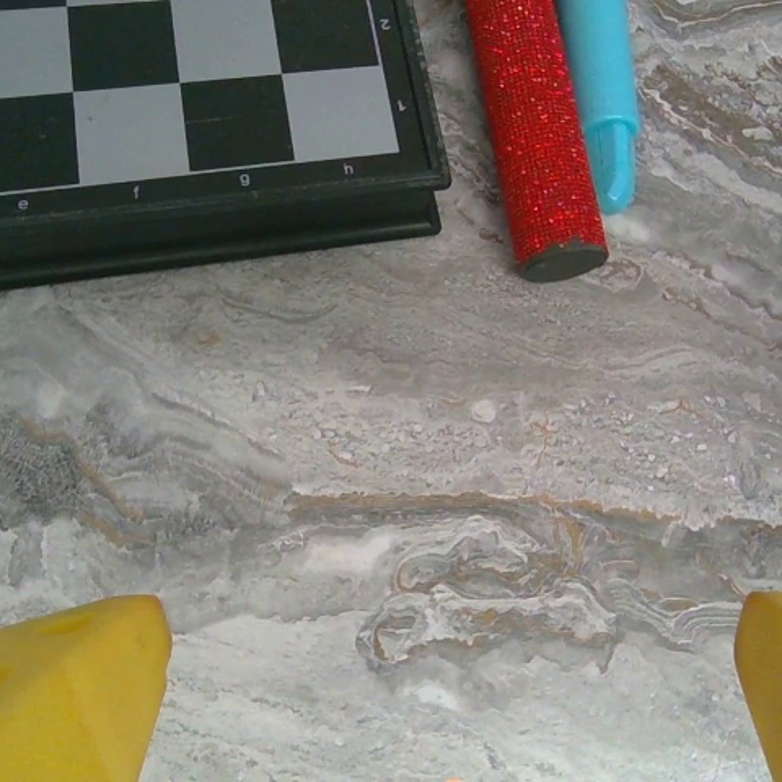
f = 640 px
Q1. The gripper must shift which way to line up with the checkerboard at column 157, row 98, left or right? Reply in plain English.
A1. For the checkerboard at column 157, row 98, it's left.

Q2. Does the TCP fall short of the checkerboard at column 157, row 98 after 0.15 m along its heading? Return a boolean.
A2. True

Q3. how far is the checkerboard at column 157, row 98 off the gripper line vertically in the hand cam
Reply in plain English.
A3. Target offset 0.068 m up.

